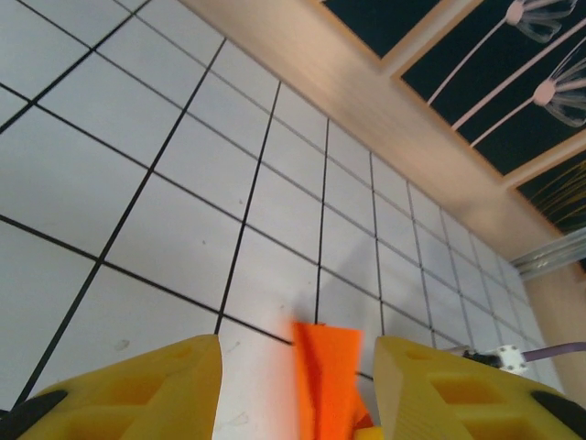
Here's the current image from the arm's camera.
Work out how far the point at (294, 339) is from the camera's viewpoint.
I'd estimate 324 millimetres.
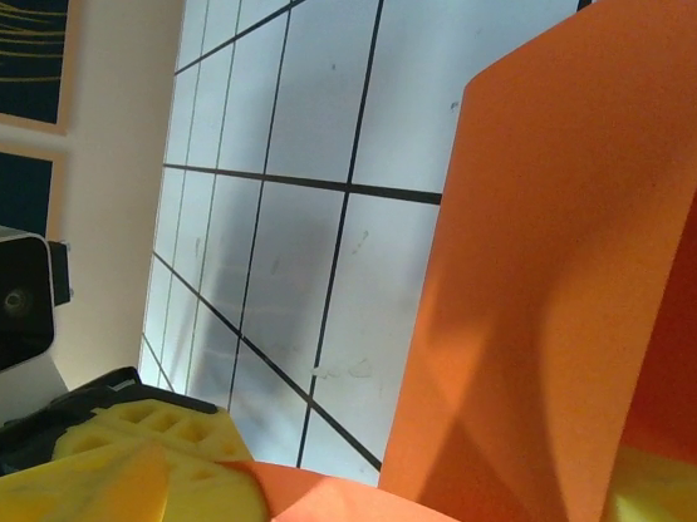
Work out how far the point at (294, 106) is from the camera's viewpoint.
I'd estimate 274 millimetres.
